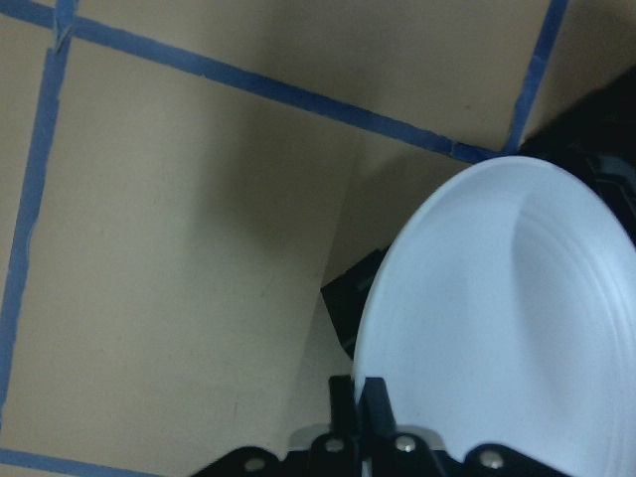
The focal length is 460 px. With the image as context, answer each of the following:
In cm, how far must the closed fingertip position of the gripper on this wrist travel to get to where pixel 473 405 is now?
7.8

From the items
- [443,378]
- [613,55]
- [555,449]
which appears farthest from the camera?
[613,55]

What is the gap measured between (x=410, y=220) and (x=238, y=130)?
108 mm

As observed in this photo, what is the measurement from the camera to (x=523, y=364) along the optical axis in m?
0.220

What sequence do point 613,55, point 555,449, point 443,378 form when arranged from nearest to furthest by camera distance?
point 443,378, point 555,449, point 613,55

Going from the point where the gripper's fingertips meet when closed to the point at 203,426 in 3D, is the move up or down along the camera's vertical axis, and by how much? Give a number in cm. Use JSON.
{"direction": "down", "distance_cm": 5.2}

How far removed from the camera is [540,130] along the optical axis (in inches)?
10.16

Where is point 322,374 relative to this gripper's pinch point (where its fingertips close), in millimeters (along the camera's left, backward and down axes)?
(11, -112, 22)

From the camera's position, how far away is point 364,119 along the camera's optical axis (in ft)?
0.804

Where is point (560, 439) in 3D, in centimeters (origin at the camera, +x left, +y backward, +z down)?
(-11.8, -22.7, 9.8)

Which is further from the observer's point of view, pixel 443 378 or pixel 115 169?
pixel 115 169

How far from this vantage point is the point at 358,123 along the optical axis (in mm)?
245

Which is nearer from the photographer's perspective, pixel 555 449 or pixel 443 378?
pixel 443 378

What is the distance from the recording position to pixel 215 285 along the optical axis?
25.3 cm

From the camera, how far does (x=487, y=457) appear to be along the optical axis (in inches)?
4.11

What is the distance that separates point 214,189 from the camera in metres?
0.243

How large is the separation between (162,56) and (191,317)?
5.39 inches

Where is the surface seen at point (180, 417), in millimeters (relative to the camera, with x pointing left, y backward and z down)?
(81, -267, 103)

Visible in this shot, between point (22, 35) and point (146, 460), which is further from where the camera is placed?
point (146, 460)

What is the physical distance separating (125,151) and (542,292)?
0.711 feet

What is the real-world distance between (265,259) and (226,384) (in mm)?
77

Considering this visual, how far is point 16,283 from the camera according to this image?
240mm

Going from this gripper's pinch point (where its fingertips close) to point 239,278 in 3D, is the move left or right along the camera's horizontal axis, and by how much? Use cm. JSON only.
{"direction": "left", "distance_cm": 5.7}

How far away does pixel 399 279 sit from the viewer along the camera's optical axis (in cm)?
18.7

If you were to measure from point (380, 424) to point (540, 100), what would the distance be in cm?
21.0

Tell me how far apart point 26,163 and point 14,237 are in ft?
0.127

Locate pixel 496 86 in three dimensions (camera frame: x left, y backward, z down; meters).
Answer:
(-0.095, -0.250, -0.083)
